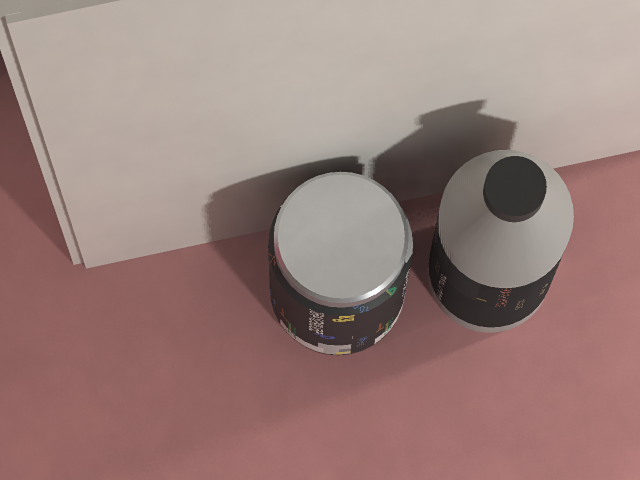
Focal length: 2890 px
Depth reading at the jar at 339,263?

4.8 feet

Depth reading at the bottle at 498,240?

4.7 feet

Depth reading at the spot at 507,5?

4.2 feet

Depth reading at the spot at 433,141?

4.9 feet

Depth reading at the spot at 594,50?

4.5 feet

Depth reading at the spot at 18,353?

5.2 feet

